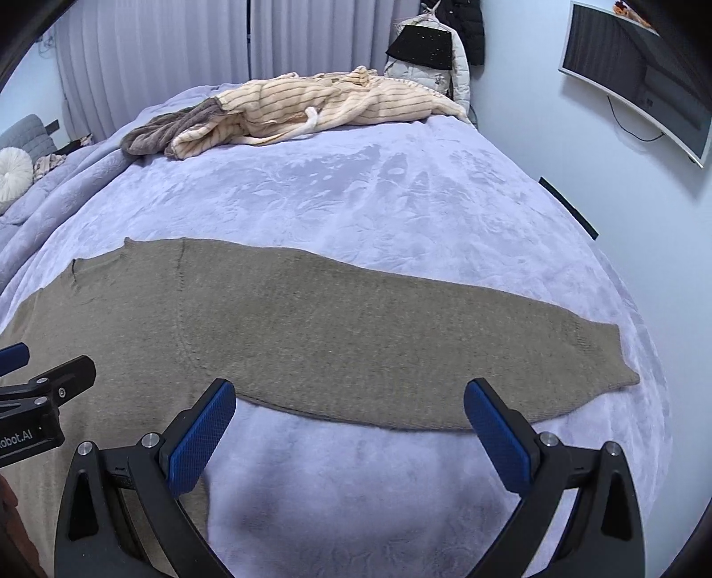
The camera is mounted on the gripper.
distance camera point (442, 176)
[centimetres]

35.0 cm

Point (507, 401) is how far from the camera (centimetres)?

16.9 cm

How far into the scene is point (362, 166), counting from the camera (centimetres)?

37.0 cm

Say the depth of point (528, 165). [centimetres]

103.3 cm

